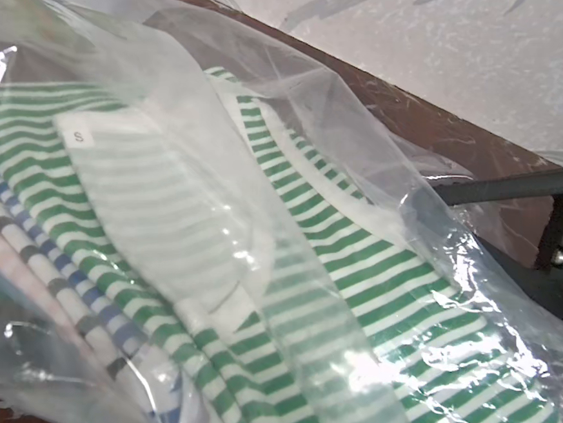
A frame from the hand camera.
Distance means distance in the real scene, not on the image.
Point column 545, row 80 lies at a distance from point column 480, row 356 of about 65.1 cm.
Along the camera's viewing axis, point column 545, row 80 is 75.7 cm out.
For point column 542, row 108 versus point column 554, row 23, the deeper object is point column 542, row 108.
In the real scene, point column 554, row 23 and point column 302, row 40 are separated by 31.3 cm, point to point.
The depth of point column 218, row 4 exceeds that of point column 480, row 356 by 34.4 cm.
